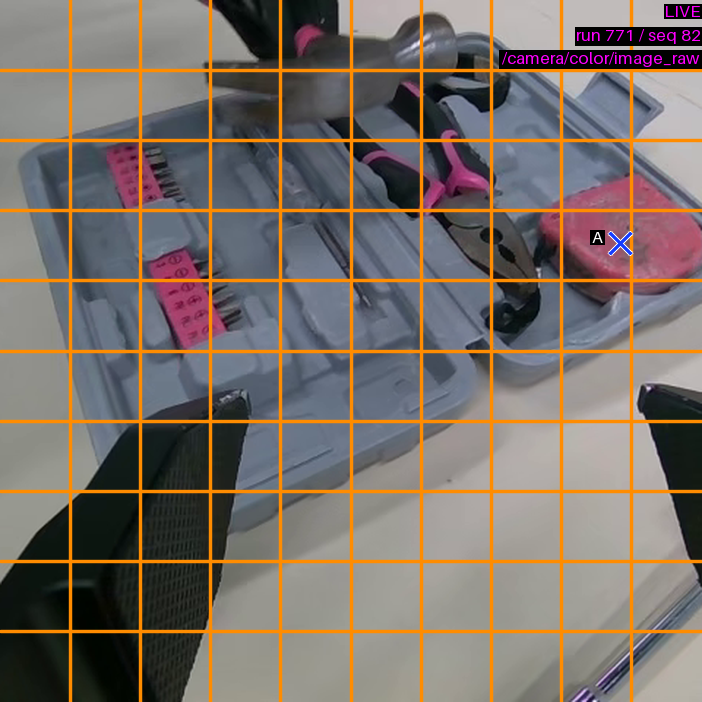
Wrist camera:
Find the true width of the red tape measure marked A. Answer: My estimate is 60 mm.
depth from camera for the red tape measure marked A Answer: It's about 226 mm away.
